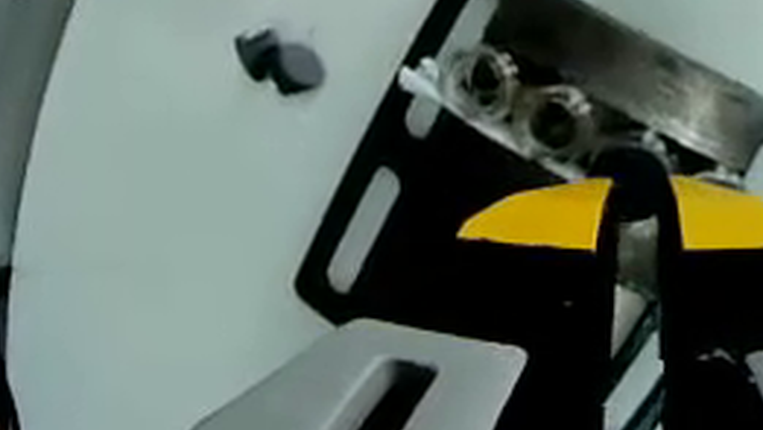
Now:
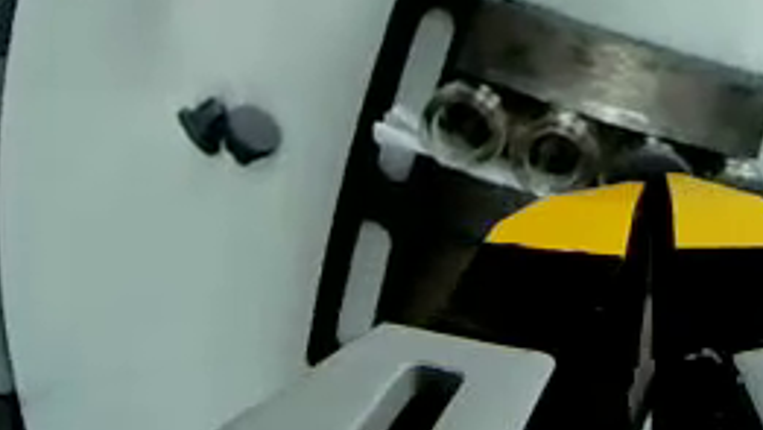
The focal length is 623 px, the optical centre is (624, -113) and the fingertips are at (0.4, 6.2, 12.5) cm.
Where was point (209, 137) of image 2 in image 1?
[258, 64]
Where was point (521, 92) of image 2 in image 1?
[540, 64]
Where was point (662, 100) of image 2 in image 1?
[667, 98]
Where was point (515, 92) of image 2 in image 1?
[534, 63]
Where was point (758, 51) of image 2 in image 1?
out of view
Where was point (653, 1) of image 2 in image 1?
[690, 10]
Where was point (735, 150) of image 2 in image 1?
[726, 159]
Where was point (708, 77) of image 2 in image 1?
[713, 85]
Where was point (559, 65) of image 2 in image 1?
[582, 49]
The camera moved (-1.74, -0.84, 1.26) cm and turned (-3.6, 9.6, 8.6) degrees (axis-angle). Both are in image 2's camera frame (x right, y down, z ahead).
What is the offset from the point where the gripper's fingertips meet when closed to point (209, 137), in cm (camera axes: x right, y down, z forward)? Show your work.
Same point in image 1: (258, 64)
Lens distortion: too large to triangulate
Depth by eye ≈ 15.6 cm
Right of the camera ≈ -13.4 cm
Down from the camera ≈ 8.0 cm
Offset = (right, down, depth) - fingertips = (-13.4, 8.0, 15.6) - (0.4, 6.2, 12.5) = (-13.8, 1.8, 3.1) cm
Between the fingers? no
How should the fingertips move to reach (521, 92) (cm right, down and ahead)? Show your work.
Same point in image 1: (540, 64)
Lens distortion: small
Corrected for the turn = (540, 64) rotated by (3.6, -9.6, -8.6) degrees = (458, 46)
Shift in x = 458 - 521 = -63 px
Pixels from centre = 458 - 624 = -166 px
Depth = (focal length * move right - pixels from centre * move ahead) / shift = (623 * (-1.74) - (-166) * 1.26) / (-63) = (-1084.02 - (-209.16)) / (-63) = -874.86 / (-63) = 13.9 cm
Right of the camera ≈ -2.4 cm
Down from the camera ≈ 4.8 cm
Offset = (right, down, depth) - fingertips = (-2.4, 4.8, 13.9) - (0.4, 6.2, 12.5) = (-2.8, -1.4, 1.4) cm
Between the fingers? maybe
